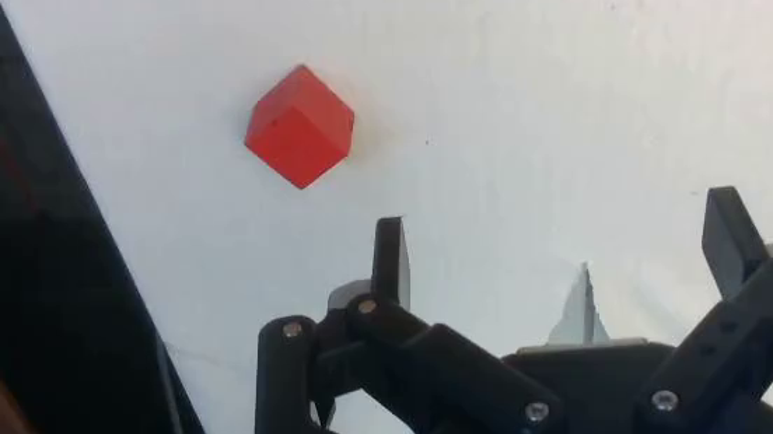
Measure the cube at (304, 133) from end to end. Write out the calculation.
Physical size ≈ 7.0 cm
Edge pixels: (265, 94), (335, 165)
Size in pixels = √((335 - 265)² + (165 - 94)²) = 100 px
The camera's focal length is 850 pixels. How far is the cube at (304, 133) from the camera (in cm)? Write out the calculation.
Depth = focal length · physical size / size in pixels = 850 · 7.0 / 100 = 59.5 cm
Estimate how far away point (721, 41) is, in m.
0.555
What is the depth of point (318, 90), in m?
0.567
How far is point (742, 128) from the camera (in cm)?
60.1
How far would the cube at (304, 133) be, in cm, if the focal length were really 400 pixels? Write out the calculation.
Depth = focal length · physical size / size in pixels = 400 · 7.0 / 100 = 28.0 cm
